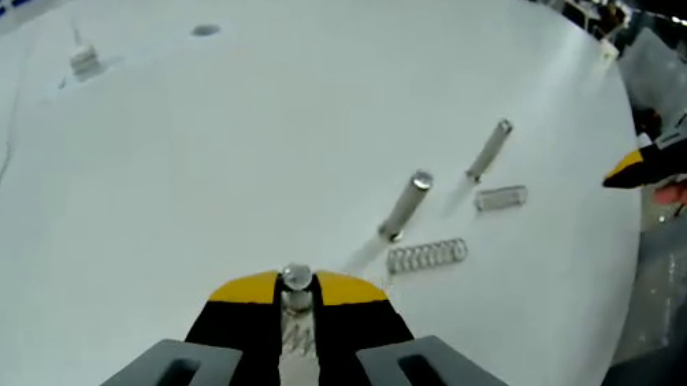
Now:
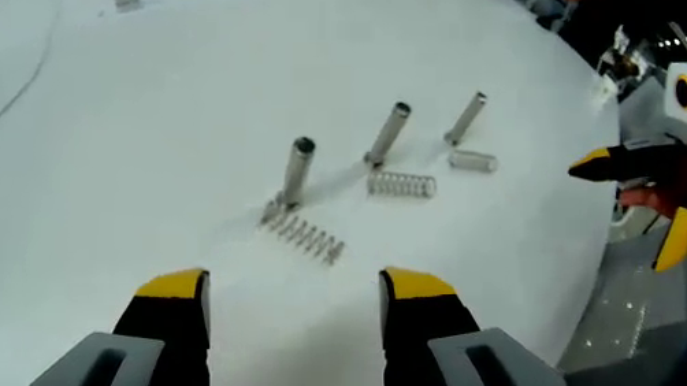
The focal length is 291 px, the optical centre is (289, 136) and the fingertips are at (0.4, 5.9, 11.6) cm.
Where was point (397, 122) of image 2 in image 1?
[415, 195]
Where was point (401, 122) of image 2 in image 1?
[421, 195]
